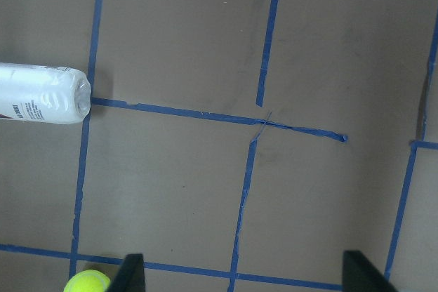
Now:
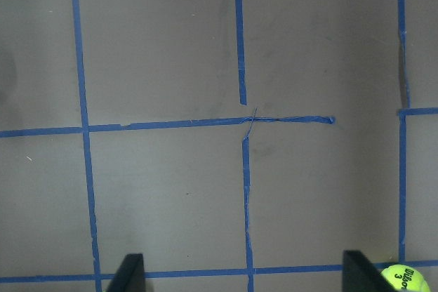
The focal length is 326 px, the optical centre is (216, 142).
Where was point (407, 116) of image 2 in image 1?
[418, 148]
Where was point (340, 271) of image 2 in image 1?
[321, 290]
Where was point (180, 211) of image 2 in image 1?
[172, 203]
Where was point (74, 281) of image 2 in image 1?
[48, 257]
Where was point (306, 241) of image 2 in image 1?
[294, 254]
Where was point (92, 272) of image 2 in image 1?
[68, 251]
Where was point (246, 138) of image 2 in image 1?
[255, 141]
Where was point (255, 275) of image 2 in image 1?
[236, 280]
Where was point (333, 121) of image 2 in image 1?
[345, 140]
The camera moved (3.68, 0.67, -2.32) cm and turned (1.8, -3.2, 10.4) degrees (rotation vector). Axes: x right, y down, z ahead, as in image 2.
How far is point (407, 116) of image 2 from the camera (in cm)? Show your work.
In image 1: (418, 148)
Lens distortion: small
Without the rotation = (418, 148) rotated by (-1.8, 3.2, -10.4) degrees = (442, 119)
Parallax in x = 442 - 407 = 35 px
Pixels from centre = 442 - 216 = 226 px
Depth = (focal length * move right - pixels from centre * move ahead) / parallax = (326 * 3.68 - 226 * (-2.32)) / 35 = (1199.68 - (-524.32)) / 35 = 1724 / 35 = 49.3 cm
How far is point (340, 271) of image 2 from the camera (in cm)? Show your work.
In image 1: (321, 290)
Lens distortion: small
Without the rotation = (321, 290) rotated by (-1.8, 3.2, -10.4) degrees = (370, 282)
Parallax in x = 370 - 340 = 30 px
Pixels from centre = 370 - 216 = 154 px
Depth = (focal length * move right - pixels from centre * move ahead) / parallax = (326 * 3.68 - 154 * (-2.32)) / 30 = (1199.68 - (-357.28)) / 30 = 1556.96 / 30 = 51.9 cm
